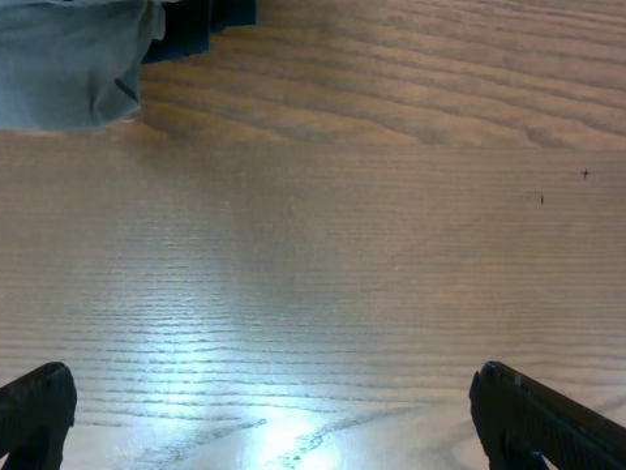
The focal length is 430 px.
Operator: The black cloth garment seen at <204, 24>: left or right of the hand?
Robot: left
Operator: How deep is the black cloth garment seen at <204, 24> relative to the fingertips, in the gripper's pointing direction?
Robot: approximately 5.6 in
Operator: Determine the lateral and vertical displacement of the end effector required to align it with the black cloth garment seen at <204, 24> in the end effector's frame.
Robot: 1.3 in to the left and 2.9 in up
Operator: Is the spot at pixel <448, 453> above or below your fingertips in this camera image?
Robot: below
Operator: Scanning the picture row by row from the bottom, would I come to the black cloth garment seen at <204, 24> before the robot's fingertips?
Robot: no
